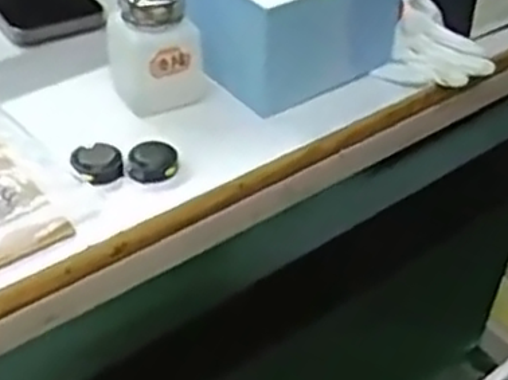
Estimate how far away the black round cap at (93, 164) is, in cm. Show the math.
Endpoints: (70, 163), (123, 163)
True span ≈ 3.2 cm
Span in the image = 123 − 70 = 53 px
Focal length ≈ 850 px
Distance = focal length × true span ÷ span in the image = 850 × 3.2 ÷ 53 = 51.3 cm
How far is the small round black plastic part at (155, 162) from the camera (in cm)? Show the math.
Endpoints: (127, 162), (178, 162)
True span ≈ 3.2 cm
Span in the image = 178 − 127 = 51 px
Distance = focal length × true span ÷ span in the image = 850 × 3.2 ÷ 51 = 53.3 cm
